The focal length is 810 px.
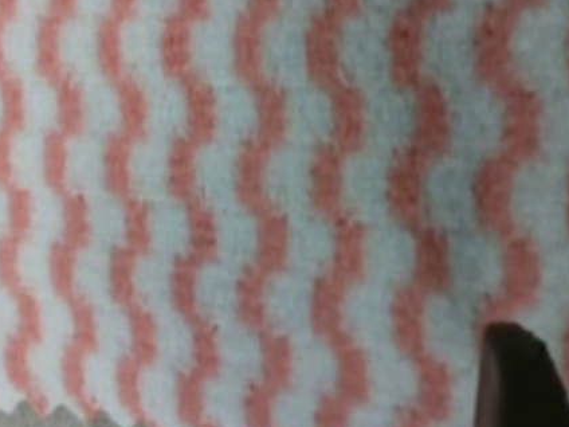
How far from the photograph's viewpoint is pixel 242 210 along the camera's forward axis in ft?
0.478

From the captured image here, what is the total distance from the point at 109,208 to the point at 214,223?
23 millimetres

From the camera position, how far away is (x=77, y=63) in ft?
0.511

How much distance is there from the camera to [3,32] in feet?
0.532

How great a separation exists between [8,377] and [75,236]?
3.8 centimetres

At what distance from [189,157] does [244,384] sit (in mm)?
43

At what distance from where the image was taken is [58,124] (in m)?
0.160

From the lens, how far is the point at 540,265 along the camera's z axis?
0.125 metres

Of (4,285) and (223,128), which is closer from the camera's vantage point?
(223,128)

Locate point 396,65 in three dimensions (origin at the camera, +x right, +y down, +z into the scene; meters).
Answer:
(0.018, -0.024, 0.129)

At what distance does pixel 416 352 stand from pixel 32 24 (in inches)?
3.74

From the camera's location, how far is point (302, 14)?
0.442ft

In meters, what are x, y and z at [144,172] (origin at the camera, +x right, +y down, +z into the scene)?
(-0.026, -0.008, 0.153)

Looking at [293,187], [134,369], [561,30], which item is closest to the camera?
[561,30]

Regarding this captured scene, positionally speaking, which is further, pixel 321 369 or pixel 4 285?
pixel 4 285

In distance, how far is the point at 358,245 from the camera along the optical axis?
13.7cm

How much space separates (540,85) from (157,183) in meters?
0.071

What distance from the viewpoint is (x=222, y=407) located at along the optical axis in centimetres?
15.5

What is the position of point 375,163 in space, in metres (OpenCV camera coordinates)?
(0.015, -0.008, 0.134)

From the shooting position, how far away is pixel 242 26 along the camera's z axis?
0.140 meters

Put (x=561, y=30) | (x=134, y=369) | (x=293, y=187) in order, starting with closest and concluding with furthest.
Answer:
(x=561, y=30) < (x=293, y=187) < (x=134, y=369)
